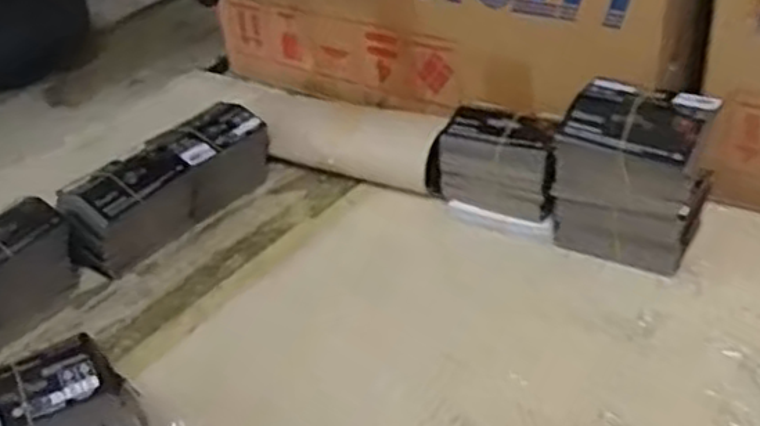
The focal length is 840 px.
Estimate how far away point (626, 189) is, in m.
0.63
